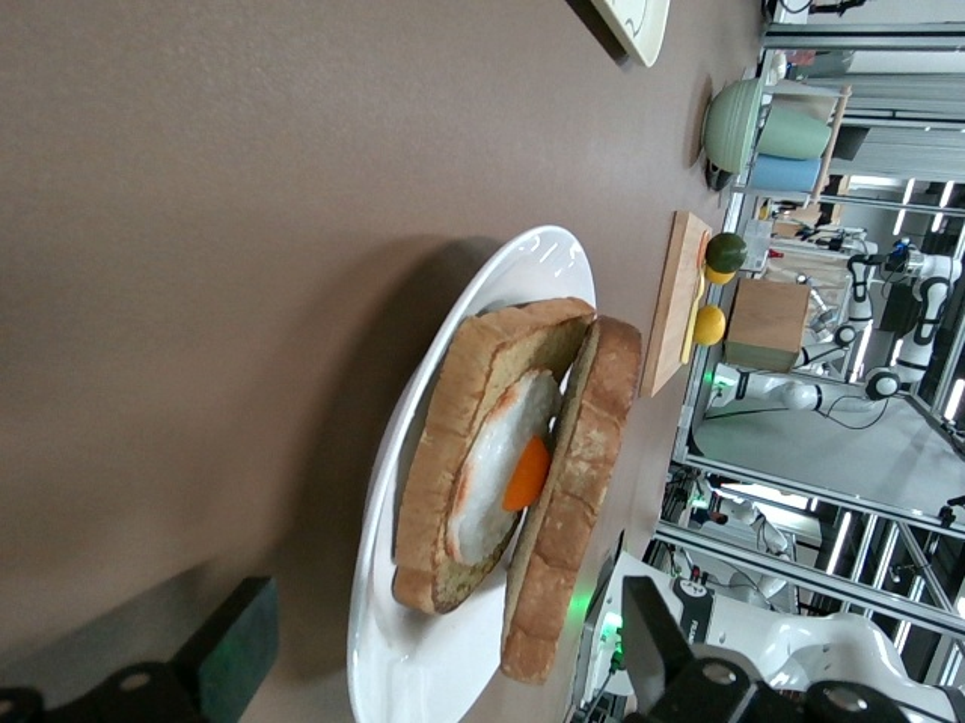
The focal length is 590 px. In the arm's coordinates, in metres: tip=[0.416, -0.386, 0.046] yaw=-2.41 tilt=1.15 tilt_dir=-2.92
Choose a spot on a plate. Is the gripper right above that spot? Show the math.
Plate: at (395, 663)
Spot straight below the gripper: (307, 528)
Offset right in the picture ≈ 0.010 m
Offset up in the picture ≈ -0.075 m
Picture right, in the arm's axes = (cos(yaw), sin(yaw)) = (cos(-2.41), sin(-2.41)) = (-0.744, -0.668)
Picture up, in the arm's axes = (-sin(yaw), cos(yaw)) = (0.668, -0.744)
Move = offset right · picture right + offset up · picture up = 0.010 · (-0.744, -0.668) + (-0.075) · (0.668, -0.744) = (-0.058, 0.049) m
New position = tip + move = (0.416, -0.386) + (-0.058, 0.049) = (0.358, -0.337) m
Length of the move = √((-0.058)² + 0.049²) = 0.076 m
Lined up (within 0.02 m)? 0.076 ≥ 0.02, so no
